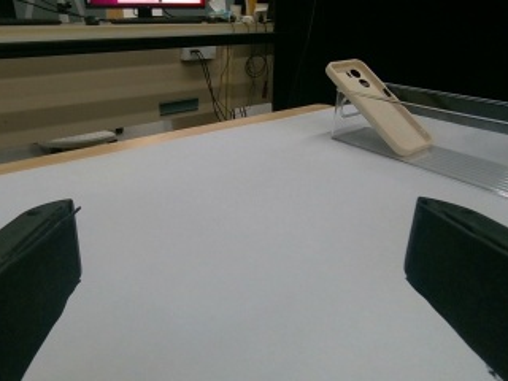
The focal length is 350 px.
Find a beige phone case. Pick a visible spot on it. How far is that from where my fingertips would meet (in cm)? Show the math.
Where the fingertips would meet: pixel (234, 213), depth ≈ 11.4 cm
Beige phone case: pixel (378, 103), depth ≈ 47.3 cm
Forward = object depth − fingertip depth = 47.3 − 11.4 = 35.9 cm
Right of the fingertips ≈ 22.9 cm
Down from the fingertips ≈ -12.7 cm
Straight-line distance = √(forward² + right² + down²) = √(35.9² + 22.9² + (-12.7)²) = 44.4 cm
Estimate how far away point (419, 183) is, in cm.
37.7
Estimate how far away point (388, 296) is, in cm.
22.6
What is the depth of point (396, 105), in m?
0.46
